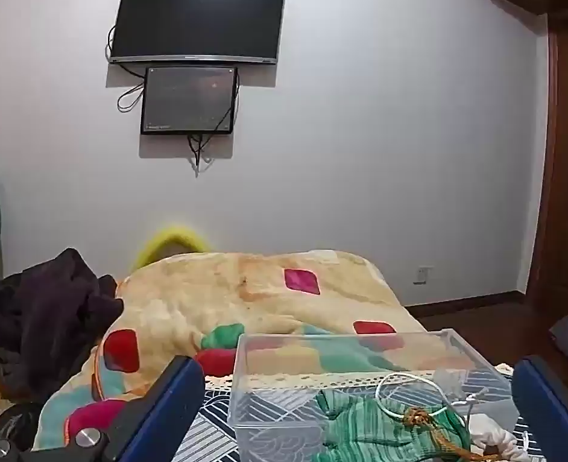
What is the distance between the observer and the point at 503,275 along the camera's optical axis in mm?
2115

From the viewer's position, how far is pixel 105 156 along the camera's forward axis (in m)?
1.46

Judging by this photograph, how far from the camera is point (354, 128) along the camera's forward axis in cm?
169.0

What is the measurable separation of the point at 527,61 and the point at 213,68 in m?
1.91

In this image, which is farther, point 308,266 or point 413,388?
point 308,266

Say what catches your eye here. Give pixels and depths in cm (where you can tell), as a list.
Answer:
- clear plastic box [359,377]
- green knit glove [377,443]: 20.8 cm

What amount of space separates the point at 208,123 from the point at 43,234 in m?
0.91

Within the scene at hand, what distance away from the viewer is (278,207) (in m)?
1.69

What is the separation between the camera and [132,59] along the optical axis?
134.3cm

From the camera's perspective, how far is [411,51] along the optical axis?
1663 millimetres

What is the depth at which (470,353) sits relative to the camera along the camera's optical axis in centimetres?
34.9

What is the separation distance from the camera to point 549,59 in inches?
69.78

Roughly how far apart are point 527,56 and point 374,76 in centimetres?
117.8

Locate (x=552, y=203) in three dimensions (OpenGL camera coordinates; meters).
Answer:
(1.632, 0.198, -1.848)

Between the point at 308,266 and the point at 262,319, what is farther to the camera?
the point at 308,266

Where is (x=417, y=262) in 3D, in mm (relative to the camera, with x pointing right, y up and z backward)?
(725, -170, -1926)

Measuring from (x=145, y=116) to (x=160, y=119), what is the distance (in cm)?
6.7
